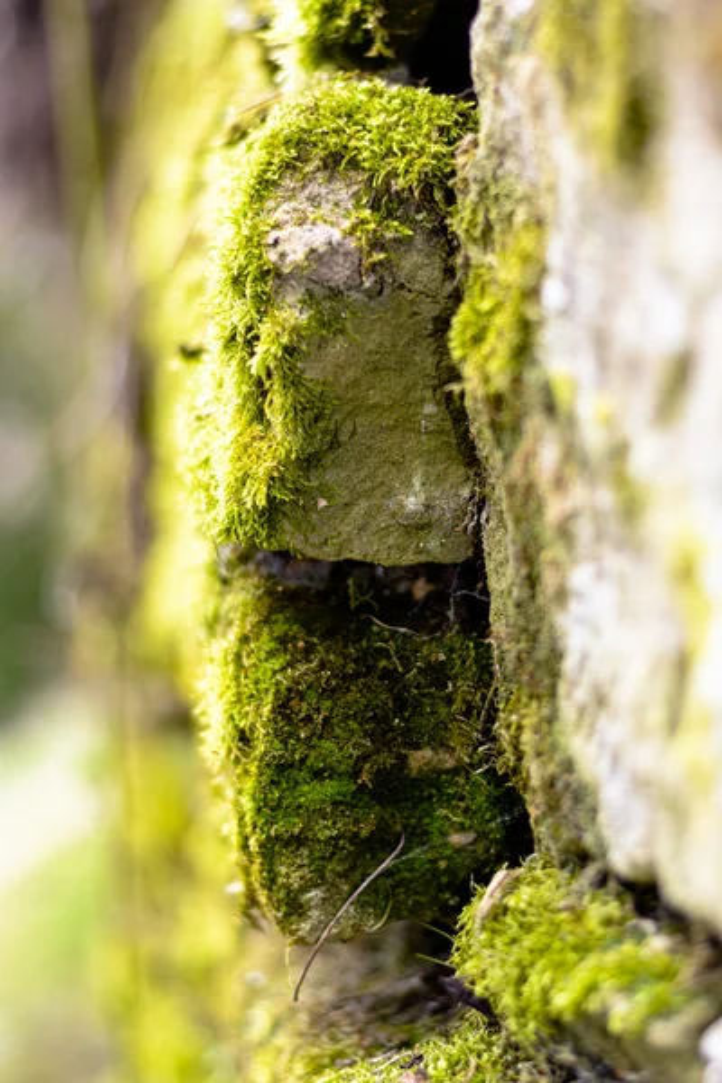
1. Need depth of point [316, 235] from the camera. I need it in inches.
~13.5 inches.
2. How far does the thin twig at [343, 912] lie from the point of view of this shot (inches)?
~14.7 inches.
3. What's the z-distance of the moss-covered stone at [515, 479] from the camera (inches)?
~12.6 inches.
4. Give me the depth of the gray stone at [376, 385]. I need it in inches.
~14.0 inches.
5. whats closer to the camera point [621, 8] or point [327, 890]
Point [621, 8].
